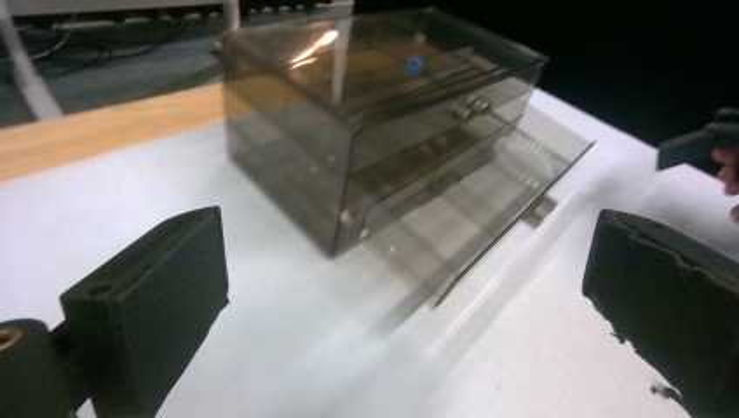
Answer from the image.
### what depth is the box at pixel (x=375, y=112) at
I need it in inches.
8 inches.

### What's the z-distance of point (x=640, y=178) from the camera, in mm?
418 millimetres.

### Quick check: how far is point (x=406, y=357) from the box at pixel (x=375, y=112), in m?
0.14 metres.

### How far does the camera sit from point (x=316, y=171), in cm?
23 centimetres.

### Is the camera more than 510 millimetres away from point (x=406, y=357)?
No.

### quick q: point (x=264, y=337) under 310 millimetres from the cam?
Yes.

